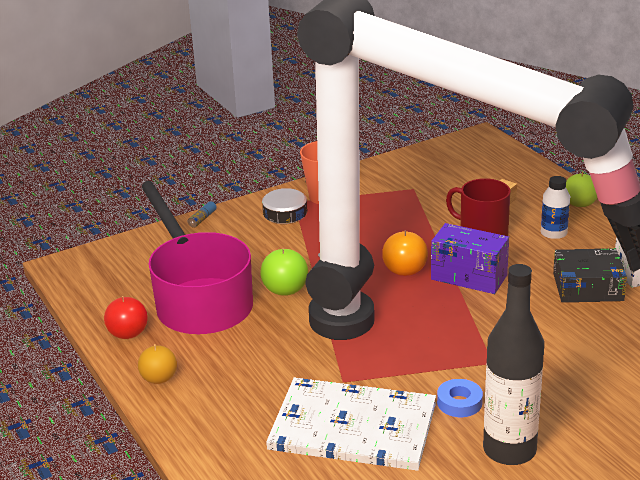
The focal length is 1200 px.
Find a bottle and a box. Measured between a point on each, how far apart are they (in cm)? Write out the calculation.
Bottle: pixel (555, 209), depth ~ 215.1 cm
Box: pixel (469, 258), depth ~ 202.3 cm
Gap across the image ~ 19.1 cm
Depth gap = 215.1 - 202.3 = 12.8 cm
Total distance = sqrt(gap across the image**2 + depth gap**2) = sqrt(19.1**2 + 12.8**2) = 23.0 cm
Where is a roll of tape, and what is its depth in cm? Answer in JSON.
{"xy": [456, 404], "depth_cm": 176.4}
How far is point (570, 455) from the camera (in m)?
1.689
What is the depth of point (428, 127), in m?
4.157
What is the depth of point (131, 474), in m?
2.714
